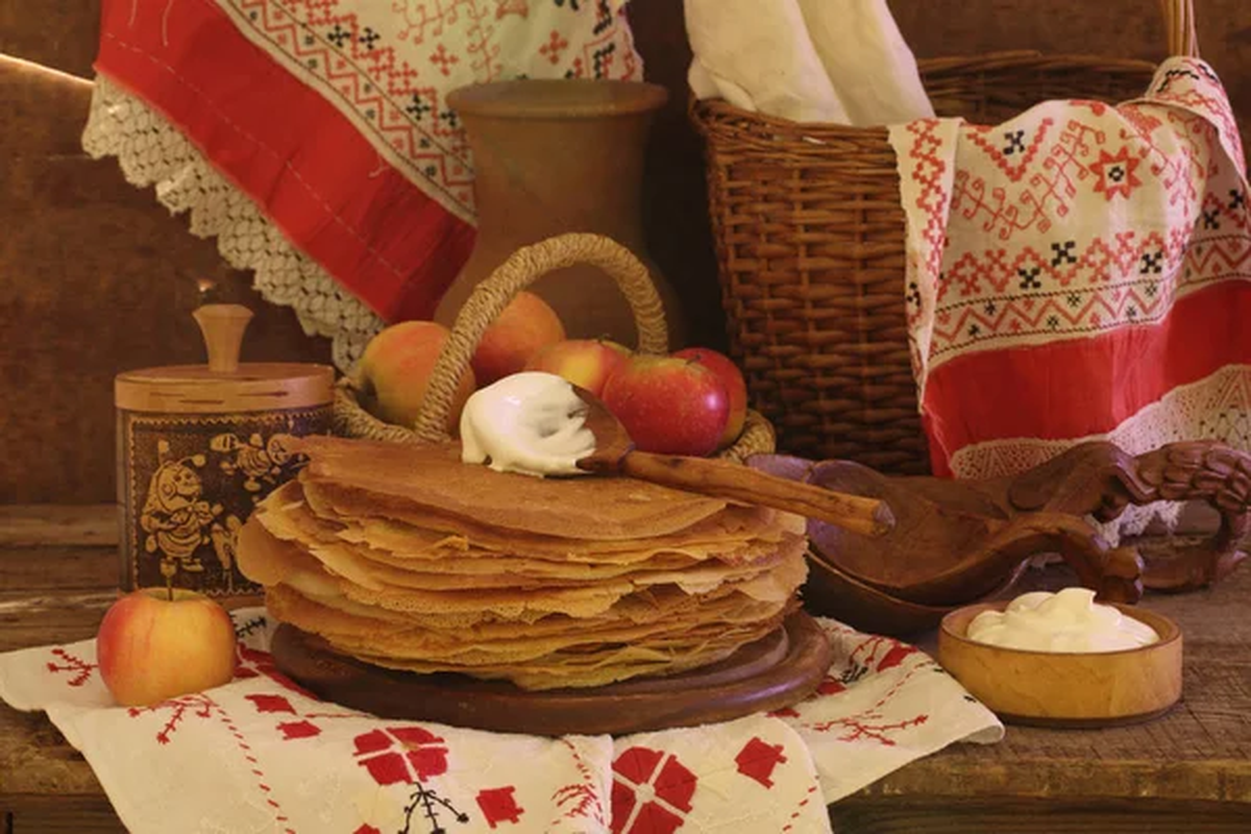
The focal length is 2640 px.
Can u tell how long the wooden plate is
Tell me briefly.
Looks like 0.24 m.

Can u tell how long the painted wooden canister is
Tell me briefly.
Looks like 0.15 m.

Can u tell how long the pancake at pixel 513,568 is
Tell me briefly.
Looks like 0.25 m.

